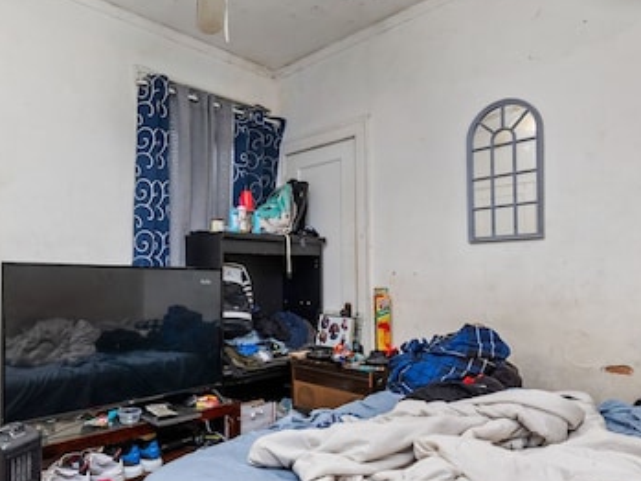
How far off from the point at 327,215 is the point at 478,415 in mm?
1907

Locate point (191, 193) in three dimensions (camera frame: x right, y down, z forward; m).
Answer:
(-0.78, -0.27, 2.76)

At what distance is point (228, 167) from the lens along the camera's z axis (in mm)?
2998

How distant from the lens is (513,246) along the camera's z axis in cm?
240

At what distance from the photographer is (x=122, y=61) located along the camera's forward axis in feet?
8.34

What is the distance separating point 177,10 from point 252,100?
0.78 m

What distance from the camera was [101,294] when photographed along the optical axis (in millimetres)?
1910

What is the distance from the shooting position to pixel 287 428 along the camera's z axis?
1.41m

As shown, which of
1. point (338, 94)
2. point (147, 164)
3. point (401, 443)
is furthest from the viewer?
point (338, 94)

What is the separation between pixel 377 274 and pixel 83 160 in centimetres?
173

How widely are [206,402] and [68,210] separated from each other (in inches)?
46.7

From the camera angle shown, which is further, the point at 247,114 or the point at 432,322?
the point at 247,114

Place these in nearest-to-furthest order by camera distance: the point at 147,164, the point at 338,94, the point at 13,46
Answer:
the point at 13,46 → the point at 147,164 → the point at 338,94

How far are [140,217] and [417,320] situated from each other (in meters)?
1.63

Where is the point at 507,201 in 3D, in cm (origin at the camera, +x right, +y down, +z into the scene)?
(86, -17, 243)

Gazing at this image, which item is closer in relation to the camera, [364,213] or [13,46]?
[13,46]

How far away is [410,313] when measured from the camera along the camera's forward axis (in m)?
2.70

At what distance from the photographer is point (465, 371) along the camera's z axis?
6.64 ft

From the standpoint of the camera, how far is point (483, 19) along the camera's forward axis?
257 centimetres

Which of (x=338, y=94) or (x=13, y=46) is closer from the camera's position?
(x=13, y=46)

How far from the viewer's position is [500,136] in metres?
2.48

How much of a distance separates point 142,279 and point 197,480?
1170mm

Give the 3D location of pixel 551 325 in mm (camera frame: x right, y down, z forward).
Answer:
(1010, 394, 2269)
